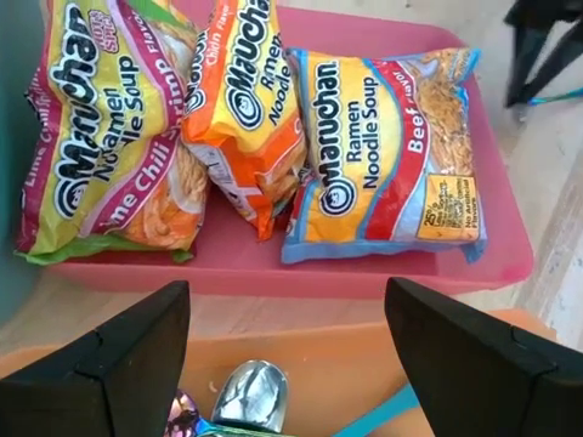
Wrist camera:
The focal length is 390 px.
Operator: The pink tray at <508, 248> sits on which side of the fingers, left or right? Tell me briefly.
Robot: From the hand's current position, the pink tray at <508, 248> is to the right.
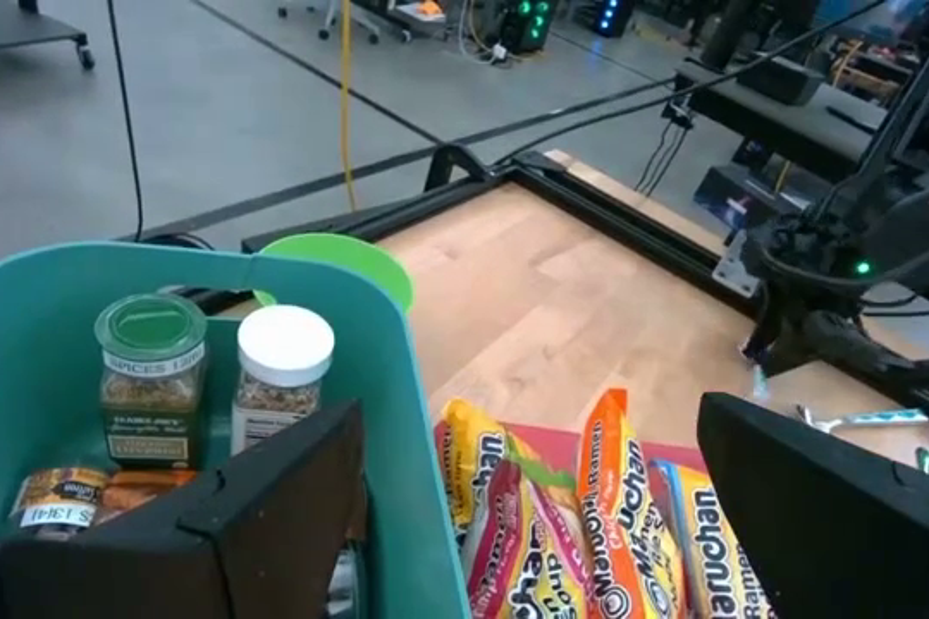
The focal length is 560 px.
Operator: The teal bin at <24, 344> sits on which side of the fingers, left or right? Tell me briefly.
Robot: From the hand's current position, the teal bin at <24, 344> is to the left.
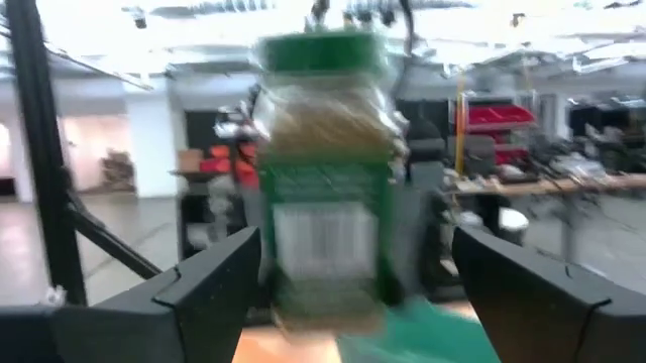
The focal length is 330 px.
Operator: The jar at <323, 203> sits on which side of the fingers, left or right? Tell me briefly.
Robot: From the hand's current position, the jar at <323, 203> is to the left.
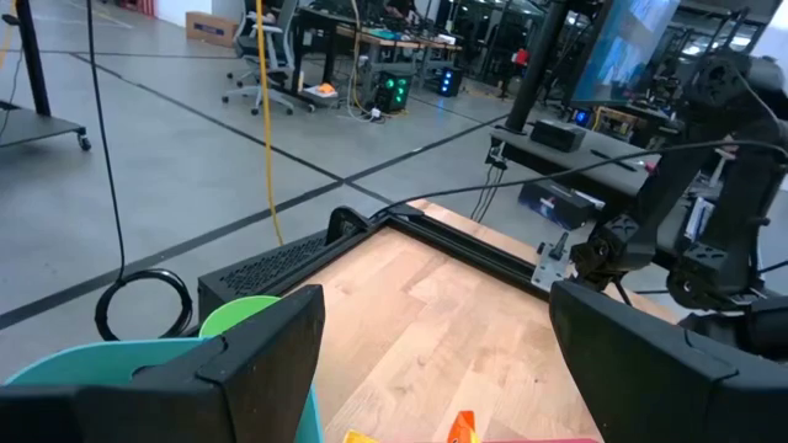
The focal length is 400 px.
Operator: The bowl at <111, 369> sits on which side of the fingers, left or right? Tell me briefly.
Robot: From the hand's current position, the bowl at <111, 369> is to the left.
